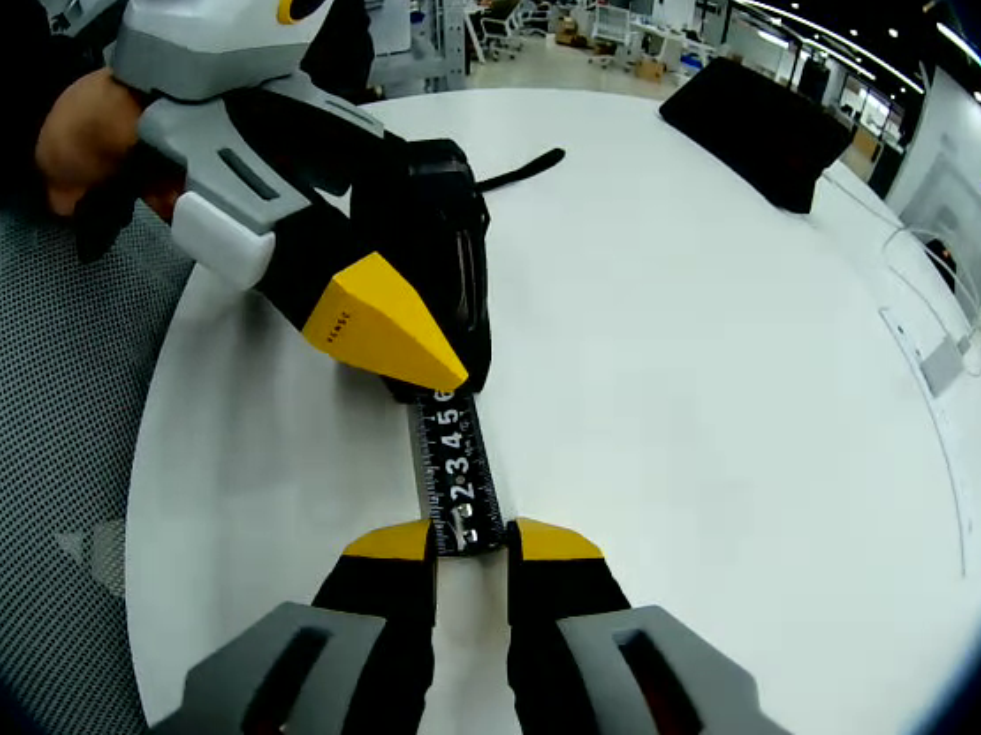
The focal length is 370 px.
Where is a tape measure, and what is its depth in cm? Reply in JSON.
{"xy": [456, 486], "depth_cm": 12.5}
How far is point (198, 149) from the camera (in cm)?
7.8
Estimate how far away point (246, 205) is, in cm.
8.2
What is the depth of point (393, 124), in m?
0.358
